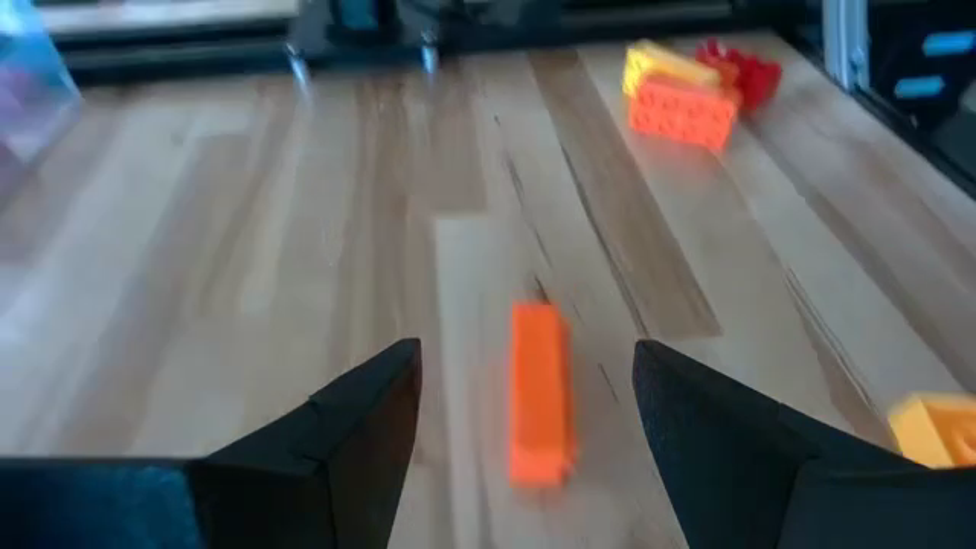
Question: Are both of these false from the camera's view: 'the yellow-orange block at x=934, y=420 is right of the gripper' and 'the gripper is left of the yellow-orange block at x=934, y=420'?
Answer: no

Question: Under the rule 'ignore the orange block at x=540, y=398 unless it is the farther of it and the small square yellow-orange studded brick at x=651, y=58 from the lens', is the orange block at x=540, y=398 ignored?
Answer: yes

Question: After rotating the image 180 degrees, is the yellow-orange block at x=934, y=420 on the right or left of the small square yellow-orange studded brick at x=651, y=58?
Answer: left

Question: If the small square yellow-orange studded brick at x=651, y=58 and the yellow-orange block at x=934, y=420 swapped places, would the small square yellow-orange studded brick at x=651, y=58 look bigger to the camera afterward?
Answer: yes

